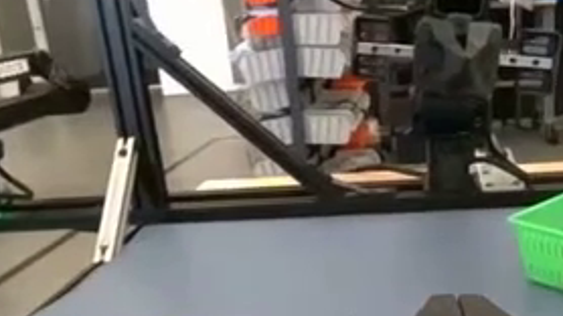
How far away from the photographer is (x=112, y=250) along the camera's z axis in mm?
713

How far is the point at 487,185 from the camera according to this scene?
28.47 inches

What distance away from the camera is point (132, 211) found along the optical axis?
0.81 m

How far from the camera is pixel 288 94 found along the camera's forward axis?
9.465ft

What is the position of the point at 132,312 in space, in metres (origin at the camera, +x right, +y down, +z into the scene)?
(-0.122, 0.131, 0.567)

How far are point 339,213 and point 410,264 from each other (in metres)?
0.18

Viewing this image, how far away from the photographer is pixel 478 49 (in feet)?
1.69

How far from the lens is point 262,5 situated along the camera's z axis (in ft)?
9.52

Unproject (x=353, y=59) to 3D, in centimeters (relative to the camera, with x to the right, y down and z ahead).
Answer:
(6.5, -8.6, 57.8)

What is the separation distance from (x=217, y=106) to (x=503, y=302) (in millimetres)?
399

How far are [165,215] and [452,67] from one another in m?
0.42

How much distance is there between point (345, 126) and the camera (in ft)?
10.03

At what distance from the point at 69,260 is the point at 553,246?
20.70 inches

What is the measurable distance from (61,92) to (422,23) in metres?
0.62

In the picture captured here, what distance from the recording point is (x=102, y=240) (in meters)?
0.72

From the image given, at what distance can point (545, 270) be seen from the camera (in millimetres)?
493

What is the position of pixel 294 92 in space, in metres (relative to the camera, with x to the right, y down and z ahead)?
(0.069, -0.280, 2.870)
